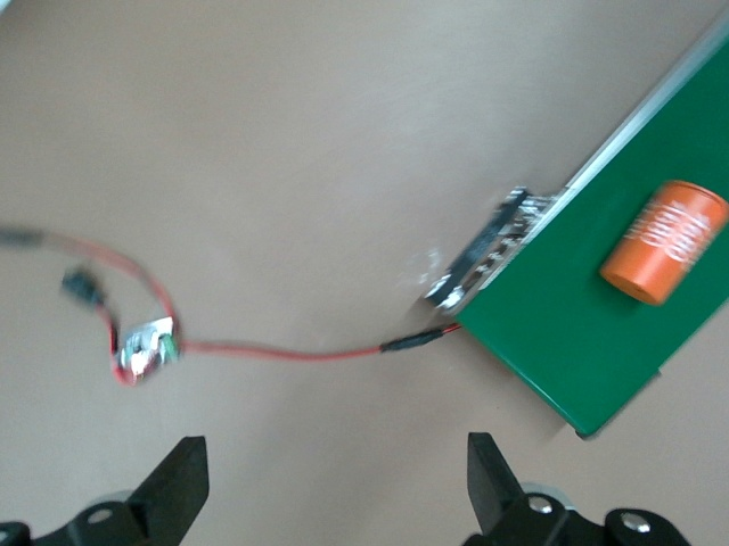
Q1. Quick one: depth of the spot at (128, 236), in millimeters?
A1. 408 mm

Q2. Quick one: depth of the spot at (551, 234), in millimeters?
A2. 337 mm

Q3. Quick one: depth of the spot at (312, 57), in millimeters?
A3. 391 mm

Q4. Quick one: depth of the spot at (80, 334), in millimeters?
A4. 418 mm

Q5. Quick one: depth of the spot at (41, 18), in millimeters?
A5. 390 mm

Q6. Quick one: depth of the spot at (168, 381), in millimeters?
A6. 423 mm

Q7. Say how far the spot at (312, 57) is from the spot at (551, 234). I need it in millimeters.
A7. 256 mm

